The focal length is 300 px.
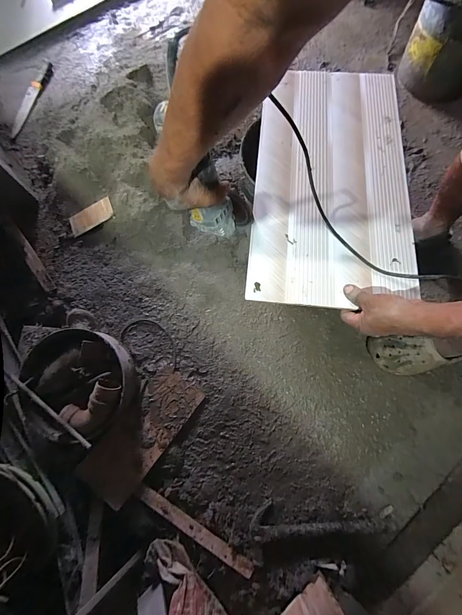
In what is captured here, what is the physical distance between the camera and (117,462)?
29.82 inches

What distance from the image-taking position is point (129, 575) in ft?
2.281

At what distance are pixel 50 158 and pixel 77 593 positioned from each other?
130.0 cm

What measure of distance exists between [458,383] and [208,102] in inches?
36.56

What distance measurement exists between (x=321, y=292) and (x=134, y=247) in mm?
659

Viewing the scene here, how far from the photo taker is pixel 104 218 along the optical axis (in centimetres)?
96.7

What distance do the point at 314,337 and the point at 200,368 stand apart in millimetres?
339

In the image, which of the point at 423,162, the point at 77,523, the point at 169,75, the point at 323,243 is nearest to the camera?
the point at 169,75

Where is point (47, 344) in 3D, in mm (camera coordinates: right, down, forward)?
(-460, 93, 746)

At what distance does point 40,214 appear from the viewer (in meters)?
1.044

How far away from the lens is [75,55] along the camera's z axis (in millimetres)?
1293

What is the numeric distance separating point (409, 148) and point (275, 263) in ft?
3.045

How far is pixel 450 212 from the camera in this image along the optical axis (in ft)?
2.585

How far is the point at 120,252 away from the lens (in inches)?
38.01

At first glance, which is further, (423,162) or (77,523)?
(423,162)

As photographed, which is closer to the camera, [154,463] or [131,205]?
[154,463]

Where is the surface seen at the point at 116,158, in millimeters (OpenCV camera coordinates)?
(-365, -473, 947)

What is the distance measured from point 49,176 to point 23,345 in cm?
62.1

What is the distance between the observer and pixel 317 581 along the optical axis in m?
0.675

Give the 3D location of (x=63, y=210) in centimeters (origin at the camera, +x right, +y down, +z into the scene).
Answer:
(-57.9, -33.8, 103.1)

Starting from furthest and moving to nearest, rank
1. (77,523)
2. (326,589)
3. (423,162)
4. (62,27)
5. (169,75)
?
(62,27)
(423,162)
(77,523)
(326,589)
(169,75)

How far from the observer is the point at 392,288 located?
0.519 metres

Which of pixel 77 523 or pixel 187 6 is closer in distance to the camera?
pixel 77 523
